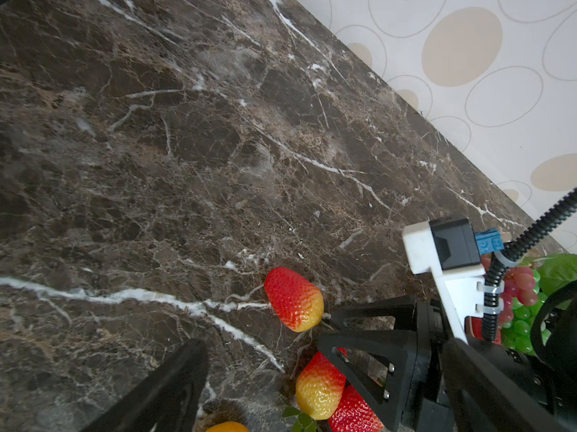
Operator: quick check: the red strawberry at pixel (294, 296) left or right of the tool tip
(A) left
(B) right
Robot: (A)
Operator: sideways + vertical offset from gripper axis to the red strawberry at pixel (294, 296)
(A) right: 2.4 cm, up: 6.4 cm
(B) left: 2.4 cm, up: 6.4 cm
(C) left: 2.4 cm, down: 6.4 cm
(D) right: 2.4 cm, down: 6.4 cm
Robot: (C)
